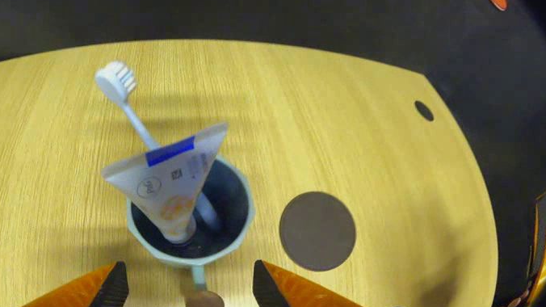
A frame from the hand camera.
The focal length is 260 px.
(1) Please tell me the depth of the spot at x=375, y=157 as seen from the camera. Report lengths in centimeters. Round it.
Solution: approximately 37 centimeters
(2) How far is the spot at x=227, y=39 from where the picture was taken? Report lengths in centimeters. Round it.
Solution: approximately 39 centimeters
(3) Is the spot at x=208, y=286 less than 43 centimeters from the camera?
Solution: yes
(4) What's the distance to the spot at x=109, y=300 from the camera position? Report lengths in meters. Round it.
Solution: approximately 0.09 meters
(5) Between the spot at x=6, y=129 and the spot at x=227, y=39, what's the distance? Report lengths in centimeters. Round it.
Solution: approximately 38 centimeters
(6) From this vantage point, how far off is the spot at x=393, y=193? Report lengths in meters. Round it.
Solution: approximately 0.35 meters
